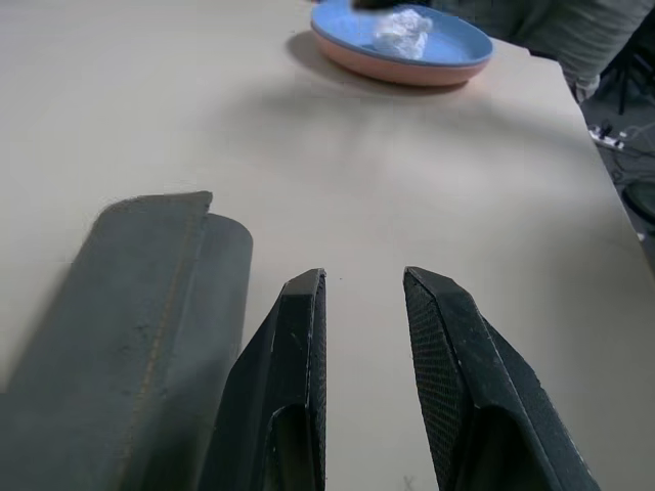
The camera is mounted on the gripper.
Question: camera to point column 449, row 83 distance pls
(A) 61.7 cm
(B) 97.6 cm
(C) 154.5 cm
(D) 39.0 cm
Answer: D

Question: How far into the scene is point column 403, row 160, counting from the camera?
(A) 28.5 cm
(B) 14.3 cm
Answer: A

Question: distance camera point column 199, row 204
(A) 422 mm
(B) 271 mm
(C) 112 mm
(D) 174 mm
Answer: D

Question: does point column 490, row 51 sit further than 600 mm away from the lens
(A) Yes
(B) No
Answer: B

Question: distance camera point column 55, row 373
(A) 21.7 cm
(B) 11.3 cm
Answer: B

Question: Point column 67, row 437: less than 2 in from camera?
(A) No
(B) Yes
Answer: A

